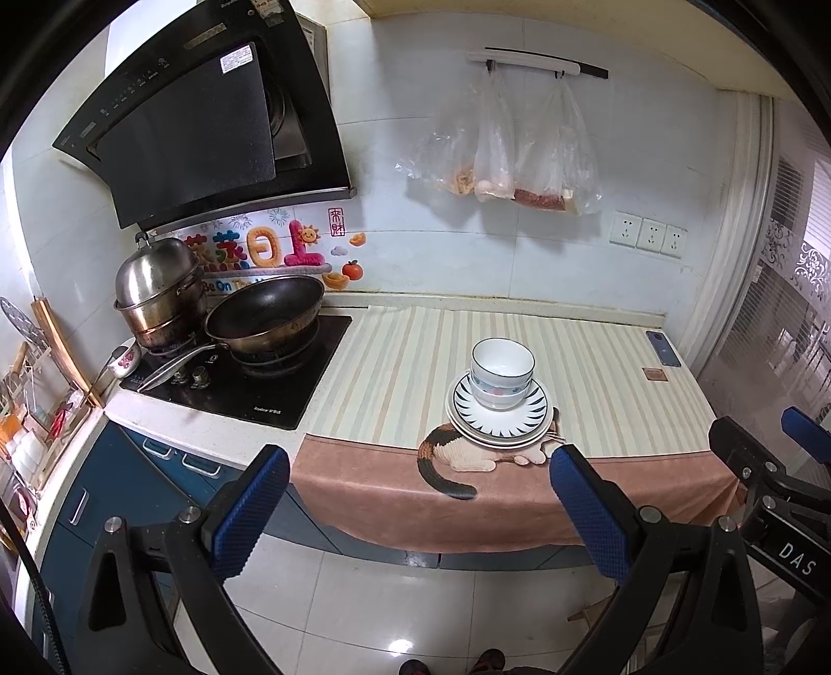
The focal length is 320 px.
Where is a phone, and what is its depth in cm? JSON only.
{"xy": [659, 340], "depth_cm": 74.1}
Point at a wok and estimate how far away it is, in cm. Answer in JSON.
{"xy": [260, 317], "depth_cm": 74.5}
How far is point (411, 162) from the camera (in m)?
0.59
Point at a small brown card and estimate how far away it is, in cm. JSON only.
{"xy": [653, 373], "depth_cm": 65.3}
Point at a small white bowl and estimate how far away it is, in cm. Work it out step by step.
Position in the image: (500, 362)
Endpoints: (472, 358), (533, 368)
Span in the image = √((533 − 472)² + (368 − 358)²) = 62 px
True span ≈ 11.0 cm
Distance from the camera = focal length × true span / span in the image = 320 × 11.0 / 62 = 56.8 cm
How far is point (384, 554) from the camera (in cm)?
83.4
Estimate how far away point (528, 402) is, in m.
0.58
